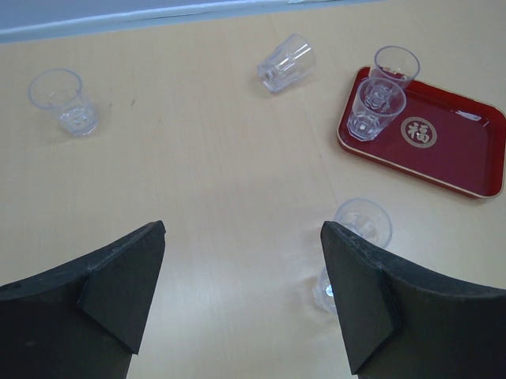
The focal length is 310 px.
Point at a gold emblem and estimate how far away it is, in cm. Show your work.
Location: (419, 132)
Endpoints: (401, 124), (435, 140)
Size in pixels = √((435 - 401)² + (140 - 124)²) = 38 px
True size ≈ 5.6 cm
Distance from the camera = focal length · true size / size in pixels = 310 · 5.6 / 38 = 45.7 cm
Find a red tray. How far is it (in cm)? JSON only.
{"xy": [447, 140], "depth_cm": 46.4}
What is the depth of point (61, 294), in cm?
7.3
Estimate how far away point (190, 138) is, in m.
0.442
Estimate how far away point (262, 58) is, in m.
0.511
